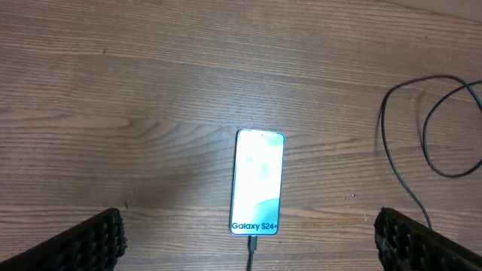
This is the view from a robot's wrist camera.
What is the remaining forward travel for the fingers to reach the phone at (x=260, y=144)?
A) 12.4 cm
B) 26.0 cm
B) 26.0 cm

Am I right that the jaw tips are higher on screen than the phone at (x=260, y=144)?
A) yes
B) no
B) no

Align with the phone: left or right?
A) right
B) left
A) right

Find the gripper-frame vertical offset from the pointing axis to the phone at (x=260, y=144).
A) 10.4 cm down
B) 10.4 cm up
A) 10.4 cm down

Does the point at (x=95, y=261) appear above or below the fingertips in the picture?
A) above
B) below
B) below

